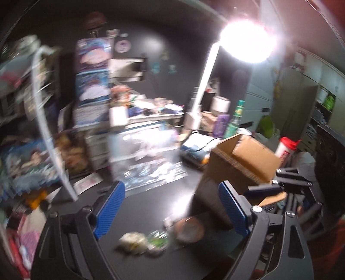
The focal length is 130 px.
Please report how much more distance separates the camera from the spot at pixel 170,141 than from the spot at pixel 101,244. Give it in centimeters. 23.1
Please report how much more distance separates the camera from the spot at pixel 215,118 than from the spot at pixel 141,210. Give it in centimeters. 33.3
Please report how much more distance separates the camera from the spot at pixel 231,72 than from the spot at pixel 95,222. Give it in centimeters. 51.2
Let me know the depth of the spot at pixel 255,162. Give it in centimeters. 32.8
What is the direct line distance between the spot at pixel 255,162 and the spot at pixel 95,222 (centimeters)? 39.6
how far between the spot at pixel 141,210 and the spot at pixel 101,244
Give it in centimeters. 13.8
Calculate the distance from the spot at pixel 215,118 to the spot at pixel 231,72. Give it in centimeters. 27.3
